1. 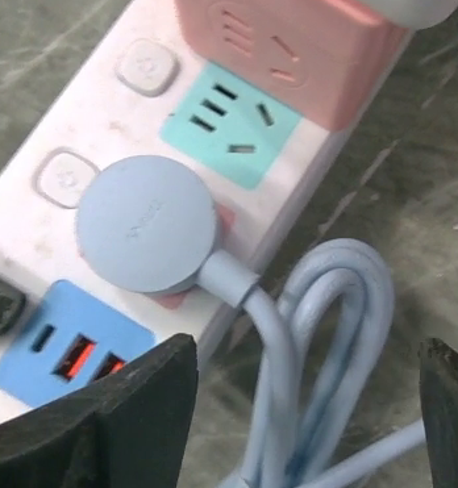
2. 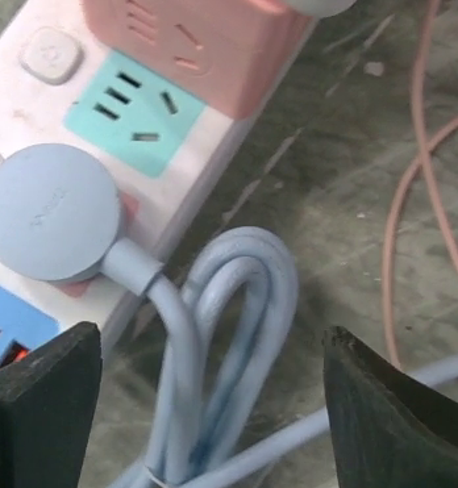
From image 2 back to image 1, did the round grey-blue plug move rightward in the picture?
Yes
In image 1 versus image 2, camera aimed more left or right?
Left
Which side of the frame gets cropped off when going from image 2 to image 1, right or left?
Right
